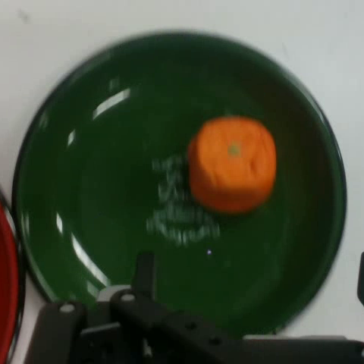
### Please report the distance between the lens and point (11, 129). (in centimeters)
34.6 cm or so.

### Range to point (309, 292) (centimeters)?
I'd say 31.1 cm.

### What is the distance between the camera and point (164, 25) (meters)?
The depth is 0.358 m.

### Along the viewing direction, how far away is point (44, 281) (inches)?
It's about 11.8 in away.

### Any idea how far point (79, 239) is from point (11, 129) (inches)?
Best guess: 3.9 in.

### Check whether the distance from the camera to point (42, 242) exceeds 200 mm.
yes

